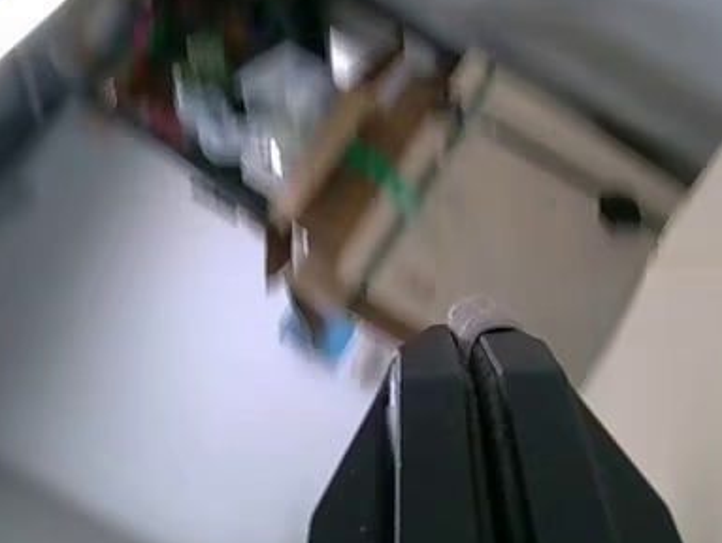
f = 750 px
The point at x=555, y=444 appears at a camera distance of 6.5 cm.
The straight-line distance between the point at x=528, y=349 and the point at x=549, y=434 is 1.8 cm.
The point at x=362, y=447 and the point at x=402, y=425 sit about 0.5 cm from each other.
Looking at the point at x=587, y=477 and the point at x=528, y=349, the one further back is the point at x=528, y=349.
